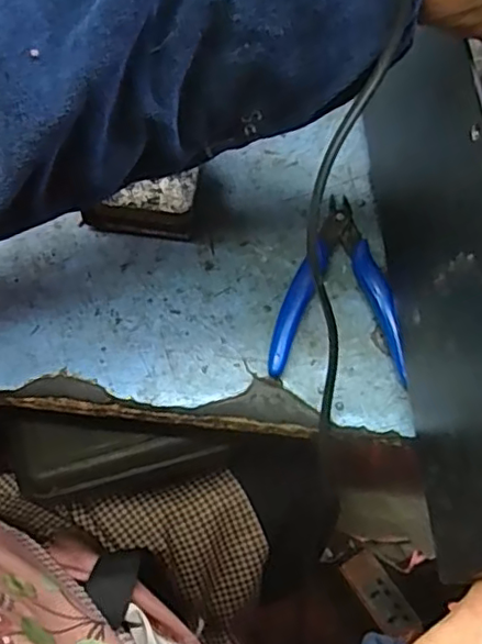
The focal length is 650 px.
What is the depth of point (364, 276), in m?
0.37
